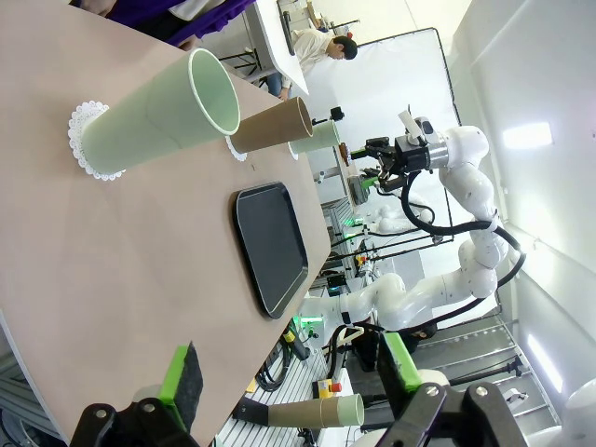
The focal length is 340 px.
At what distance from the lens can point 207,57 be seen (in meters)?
0.281

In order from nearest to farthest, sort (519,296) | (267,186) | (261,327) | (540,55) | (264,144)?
(261,327) < (264,144) < (267,186) < (540,55) < (519,296)

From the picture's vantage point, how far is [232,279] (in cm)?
57.0

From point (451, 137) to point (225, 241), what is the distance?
1.851 feet

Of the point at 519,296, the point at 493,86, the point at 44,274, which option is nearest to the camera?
the point at 44,274

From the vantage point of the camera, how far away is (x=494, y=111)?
3.357 metres

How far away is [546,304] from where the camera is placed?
9.822 ft

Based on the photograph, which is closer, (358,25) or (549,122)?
(549,122)

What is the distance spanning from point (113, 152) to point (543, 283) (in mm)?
4097

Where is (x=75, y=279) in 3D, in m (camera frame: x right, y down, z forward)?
(-0.201, 0.046, 0.267)

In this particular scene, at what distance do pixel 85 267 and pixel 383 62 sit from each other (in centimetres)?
375.2

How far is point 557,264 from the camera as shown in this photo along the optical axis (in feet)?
8.815

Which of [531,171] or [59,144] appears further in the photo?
[531,171]

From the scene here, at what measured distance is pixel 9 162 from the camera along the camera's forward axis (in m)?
0.214

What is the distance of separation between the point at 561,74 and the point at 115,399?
3.288m

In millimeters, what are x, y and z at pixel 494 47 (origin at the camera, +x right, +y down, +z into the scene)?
(2211, -2006, 2837)

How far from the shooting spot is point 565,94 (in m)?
1.982

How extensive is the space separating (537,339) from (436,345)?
133.7cm

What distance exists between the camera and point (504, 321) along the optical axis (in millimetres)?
3932

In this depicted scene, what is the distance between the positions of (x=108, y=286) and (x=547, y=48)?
10.943 ft

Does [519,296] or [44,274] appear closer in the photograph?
[44,274]

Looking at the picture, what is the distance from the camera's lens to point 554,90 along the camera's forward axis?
212.3 centimetres

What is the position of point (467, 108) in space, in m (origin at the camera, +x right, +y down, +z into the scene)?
(2.154, -1.508, 3.611)
